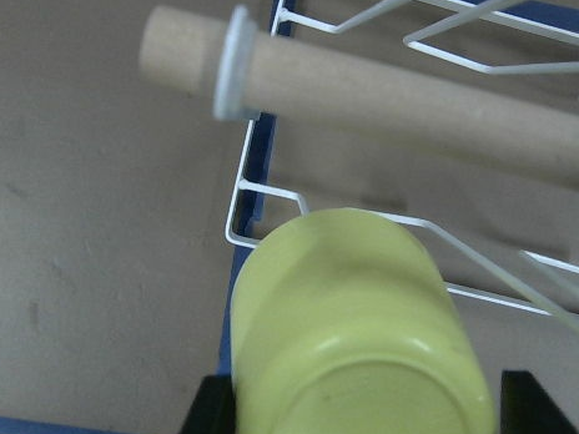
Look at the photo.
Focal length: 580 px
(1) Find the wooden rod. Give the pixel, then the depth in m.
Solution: (444, 120), 0.098 m
